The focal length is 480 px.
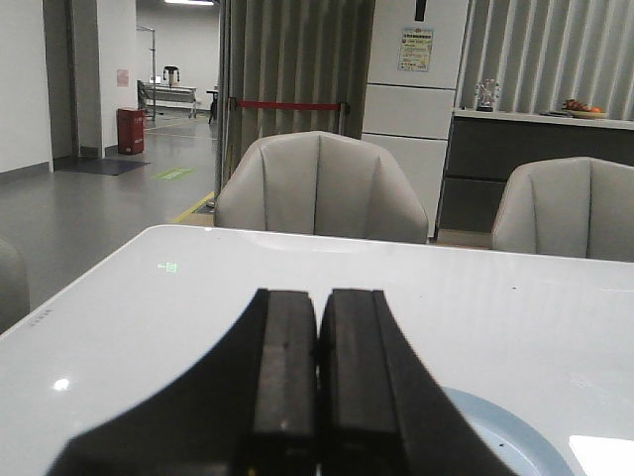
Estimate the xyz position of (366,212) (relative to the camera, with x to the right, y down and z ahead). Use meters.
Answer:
(0.115, -0.008, 1.156)

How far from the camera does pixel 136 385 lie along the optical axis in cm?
44.7

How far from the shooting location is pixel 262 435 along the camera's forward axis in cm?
7.1

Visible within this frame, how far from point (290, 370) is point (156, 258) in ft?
2.354

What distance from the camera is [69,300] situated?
0.601 m

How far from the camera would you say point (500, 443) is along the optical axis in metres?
0.405

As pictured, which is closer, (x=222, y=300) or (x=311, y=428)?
(x=311, y=428)

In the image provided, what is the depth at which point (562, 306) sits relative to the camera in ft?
2.221

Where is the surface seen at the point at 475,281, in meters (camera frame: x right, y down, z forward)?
(0.243, 0.101, 0.753)

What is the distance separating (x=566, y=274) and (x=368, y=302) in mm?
812

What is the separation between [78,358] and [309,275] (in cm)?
33.9

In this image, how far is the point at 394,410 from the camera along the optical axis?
75 mm

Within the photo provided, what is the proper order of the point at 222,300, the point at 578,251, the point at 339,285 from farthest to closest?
the point at 578,251 → the point at 339,285 → the point at 222,300

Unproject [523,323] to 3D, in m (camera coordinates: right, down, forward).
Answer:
(0.260, 0.136, 0.618)

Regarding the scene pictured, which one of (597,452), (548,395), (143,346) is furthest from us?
(143,346)

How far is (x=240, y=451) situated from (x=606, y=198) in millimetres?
1194

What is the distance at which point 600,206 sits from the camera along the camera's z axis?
1.072 m

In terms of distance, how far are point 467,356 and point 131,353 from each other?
0.354 metres

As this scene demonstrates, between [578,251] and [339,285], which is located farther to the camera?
[578,251]

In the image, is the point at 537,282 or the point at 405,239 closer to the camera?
the point at 537,282

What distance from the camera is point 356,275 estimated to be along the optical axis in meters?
0.745

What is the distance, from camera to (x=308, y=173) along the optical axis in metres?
1.176
